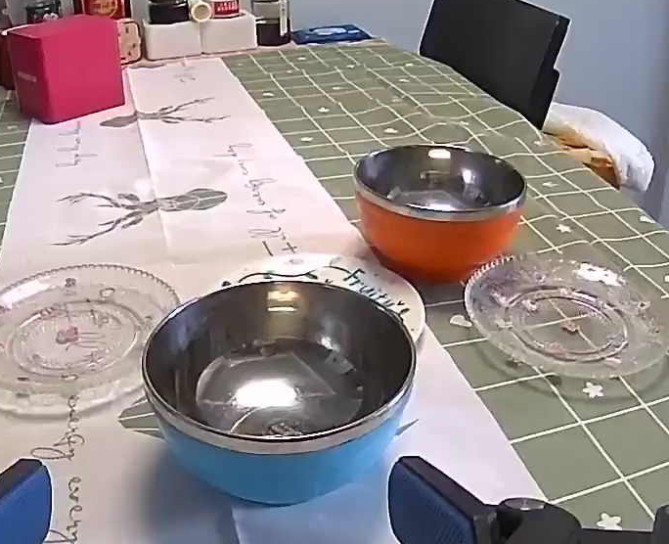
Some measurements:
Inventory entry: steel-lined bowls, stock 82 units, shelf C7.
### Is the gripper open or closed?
The gripper is open, with its two blue-padded fingers wide apart.

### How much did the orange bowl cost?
Can't tell from a photo.

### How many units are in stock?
82 units

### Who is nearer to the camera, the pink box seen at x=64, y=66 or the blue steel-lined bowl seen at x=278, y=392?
blue steel-lined bowl

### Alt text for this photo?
Two metal-lined bowls, one blue and one orange, sit among plates on a table with a green checked cloth and a deer-print runner.

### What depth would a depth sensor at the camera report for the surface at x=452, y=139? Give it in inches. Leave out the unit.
31.7

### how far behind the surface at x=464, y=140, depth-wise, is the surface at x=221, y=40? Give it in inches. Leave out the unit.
15.4

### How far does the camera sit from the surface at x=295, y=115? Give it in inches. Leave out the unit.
34.9

